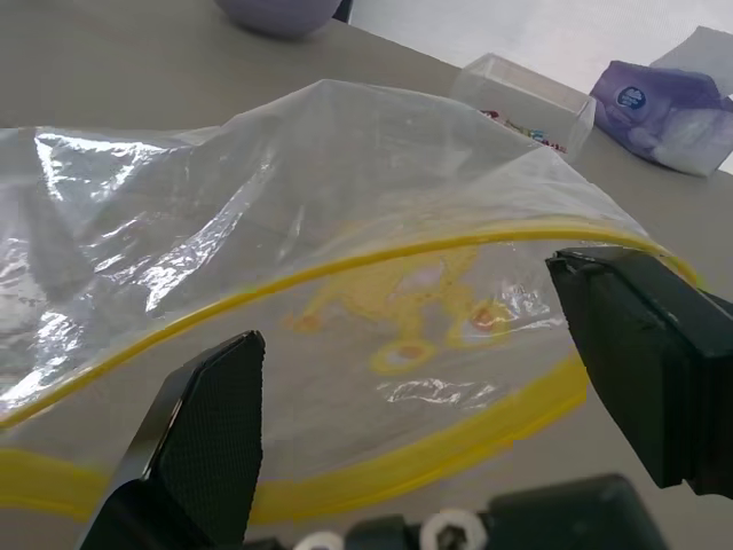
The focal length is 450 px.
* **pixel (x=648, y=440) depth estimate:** 7.0 centimeters
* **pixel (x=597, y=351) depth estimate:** 8.3 centimeters
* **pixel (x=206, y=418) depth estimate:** 7.7 centimeters
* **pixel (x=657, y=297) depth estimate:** 6.8 centimeters
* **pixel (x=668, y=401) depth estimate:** 6.4 centimeters
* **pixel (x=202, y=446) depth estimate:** 7.4 centimeters
